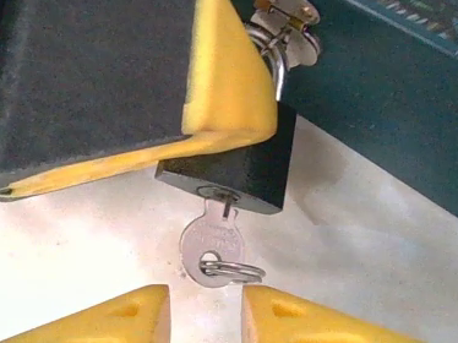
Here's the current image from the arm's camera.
(1) Lining up with the blue painted tin at (448, 0) — what's the left/right and up/down move for the gripper, in m? A rough figure will do.
Solution: 0.05 metres right, then 0.05 metres up.
(2) Lining up with the clasp at (281, 4) — what's the left/right and up/down move for the gripper, in m? A rough figure will do.
Solution: 0.02 metres right, then 0.05 metres up.
(3) Lining up with the padlock at (225, 174) — what's the left/right and up/down move for the gripper, in m? A rough figure will do.
Solution: 0.00 metres right, then 0.01 metres up.
(4) how far do the fingers have to go forward to get to the blue painted tin at (448, 0)
(in m) A rough figure will do.
Solution: Approximately 0.04 metres.
(5) Is the gripper going to be short of the padlock at (225, 174) even after moving 0.071 metres in the direction it points? (yes/no)
Solution: No.
(6) Estimate the camera's range to the clasp at (281, 4). (in m) A rough figure will do.
Solution: Approximately 0.13 metres.
